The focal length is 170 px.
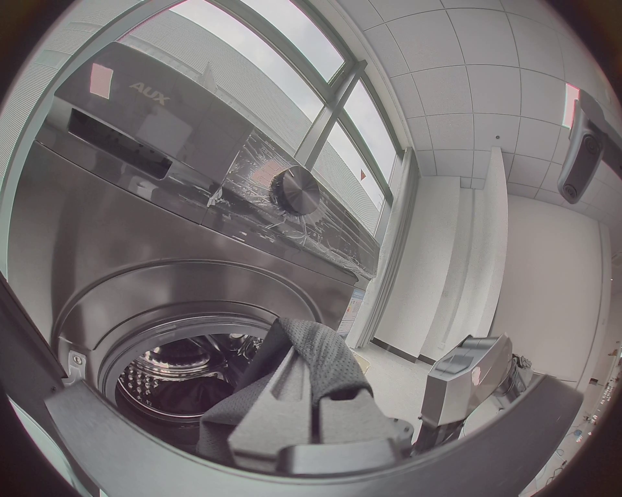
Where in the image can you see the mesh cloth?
[320, 347]

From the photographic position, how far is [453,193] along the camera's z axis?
2.075 meters

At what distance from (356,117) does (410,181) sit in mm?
1315

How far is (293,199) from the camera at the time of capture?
0.181 m

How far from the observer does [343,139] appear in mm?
1320

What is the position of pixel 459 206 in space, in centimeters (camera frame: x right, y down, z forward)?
(228.2, -63.6, 200.0)

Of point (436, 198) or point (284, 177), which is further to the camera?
point (436, 198)

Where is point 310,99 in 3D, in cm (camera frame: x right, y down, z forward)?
(0.4, -118.5, 105.9)

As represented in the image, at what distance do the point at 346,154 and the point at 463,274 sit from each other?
7.088ft

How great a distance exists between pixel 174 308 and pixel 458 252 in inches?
111.09

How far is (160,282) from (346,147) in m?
1.638

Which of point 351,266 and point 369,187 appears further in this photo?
point 369,187

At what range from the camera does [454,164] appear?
193.1 centimetres

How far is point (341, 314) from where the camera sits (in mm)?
335

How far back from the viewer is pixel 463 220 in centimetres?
193.8

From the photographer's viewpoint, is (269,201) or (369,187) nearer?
(269,201)

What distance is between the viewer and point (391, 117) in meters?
1.774

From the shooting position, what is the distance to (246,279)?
188mm
